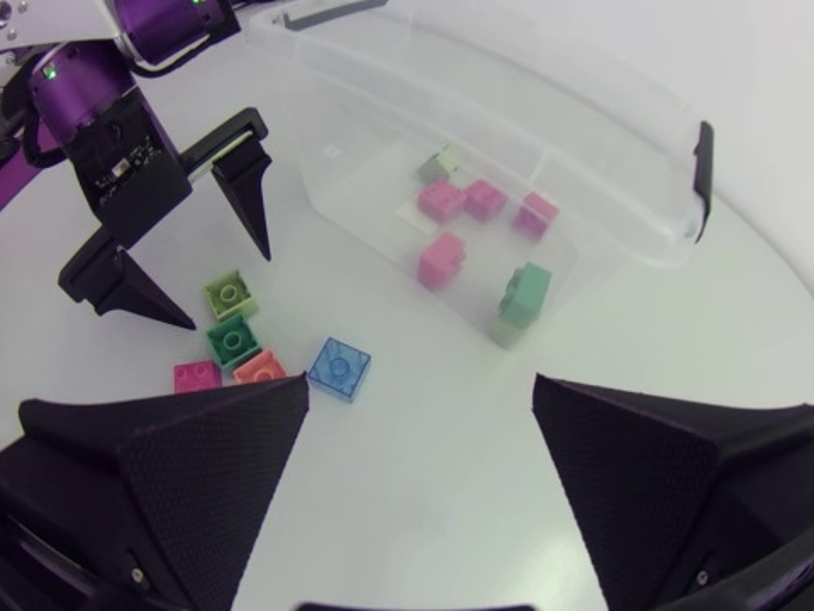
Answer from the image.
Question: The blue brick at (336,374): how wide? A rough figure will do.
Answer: It's about 3 centimetres across.

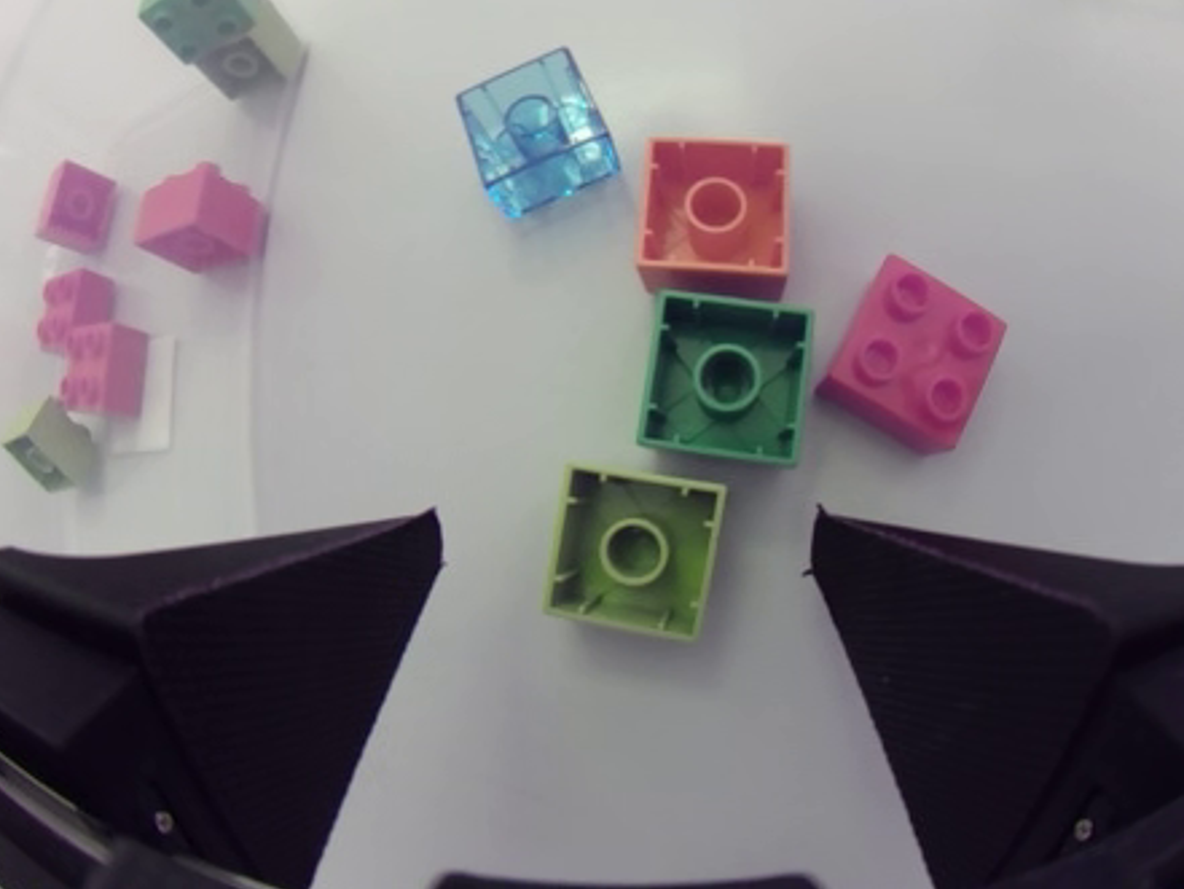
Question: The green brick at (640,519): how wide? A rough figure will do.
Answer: It's about 3 centimetres across.

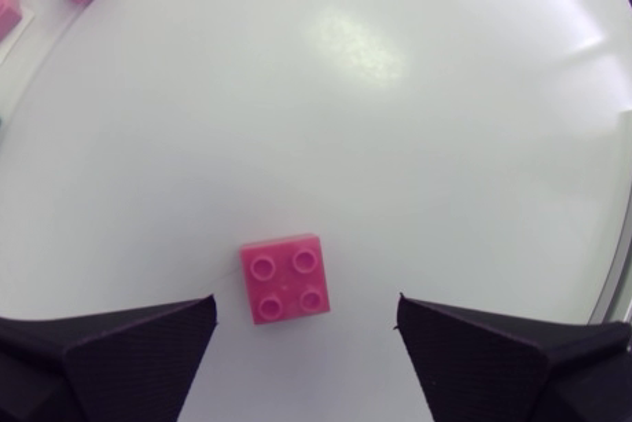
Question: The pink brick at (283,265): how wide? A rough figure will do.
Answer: It's about 3 centimetres across.

